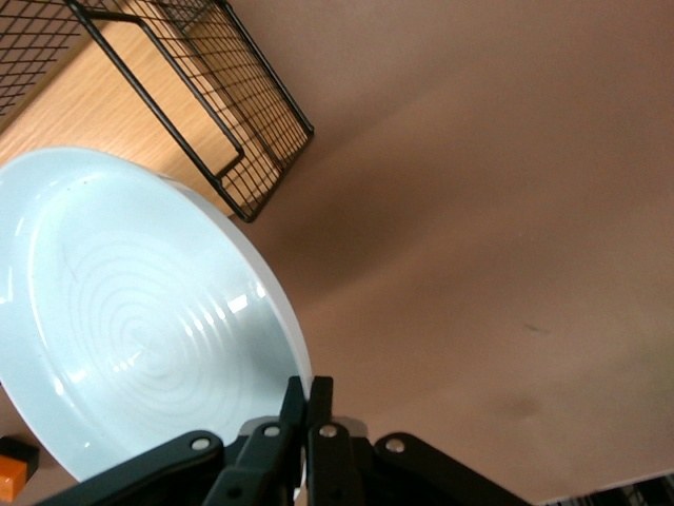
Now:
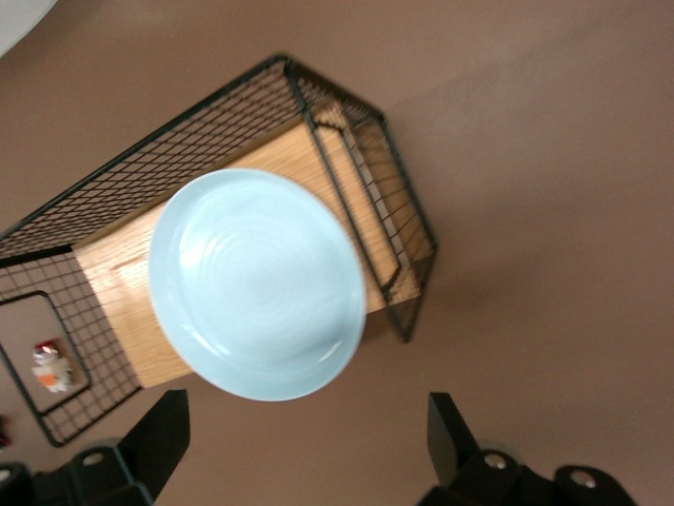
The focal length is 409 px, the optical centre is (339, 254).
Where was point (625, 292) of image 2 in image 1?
[489, 140]
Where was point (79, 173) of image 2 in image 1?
out of view
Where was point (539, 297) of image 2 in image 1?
[417, 161]
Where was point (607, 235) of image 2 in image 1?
[465, 88]
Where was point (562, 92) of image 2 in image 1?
out of view
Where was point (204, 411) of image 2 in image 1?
hidden
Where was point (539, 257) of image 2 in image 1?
[410, 122]
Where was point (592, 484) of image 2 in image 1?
on the gripper
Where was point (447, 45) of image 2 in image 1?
out of view
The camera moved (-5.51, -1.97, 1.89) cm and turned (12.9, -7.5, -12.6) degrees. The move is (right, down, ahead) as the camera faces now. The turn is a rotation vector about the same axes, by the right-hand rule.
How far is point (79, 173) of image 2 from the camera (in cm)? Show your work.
Same point in image 1: out of view, so can't triangulate
Depth by eye ≈ 55.6 cm
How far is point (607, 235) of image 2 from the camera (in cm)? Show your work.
Same point in image 1: (465, 88)
Lens distortion: small
Without the rotation = (465, 88) rotated by (-12.9, 7.5, 12.6) degrees = (541, 218)
Parallax in x = 541 - 607 = -66 px
Pixels from centre = 541 - 339 = 202 px
Depth = (focal length × move right - pixels from centre × move ahead) / parallax = (409 × (-5.51) - 202 × 1.89) / (-66) = (-2253.59 - 381.78) / (-66) = -2635.37 / (-66) = 39.9 cm
